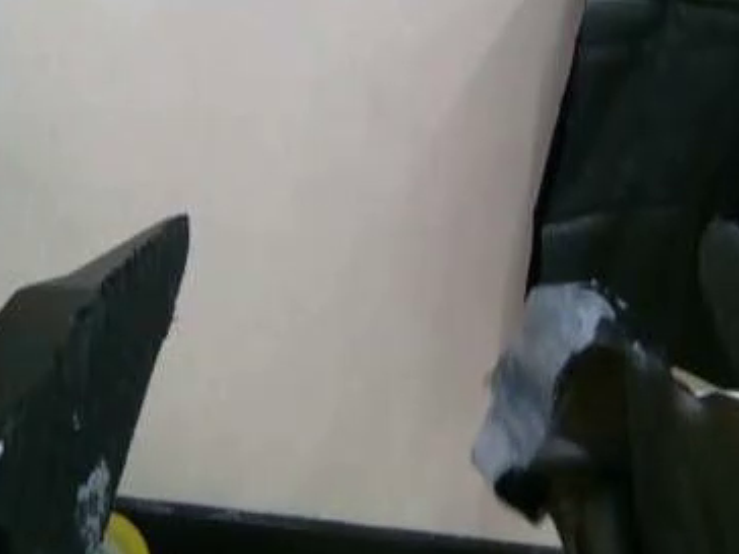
<question>Judging from the image, how far is the surface at <329, 102> from the surface at <305, 31>?</question>
<answer>The distance is about 2 inches.</answer>
<question>Can you estimate how far the surface at <474, 384> is from the surface at <569, 104>?</question>
<answer>Looks like 9 inches.</answer>
<question>How far is the surface at <474, 384> from where the picture was taken?</question>
<answer>23 inches.</answer>
<question>Which one is more in the foreground, the surface at <569, 104> or the surface at <311, 429>?</question>
<answer>The surface at <569, 104> is closer.</answer>
<question>Calculate the distance from the surface at <336, 270> to the surface at <17, 47>.</question>
<answer>Somewhere around 11 inches.</answer>
<question>Where along the depth axis is the surface at <336, 270>, counting from the camera?</question>
<answer>I'd estimate 22 inches.</answer>
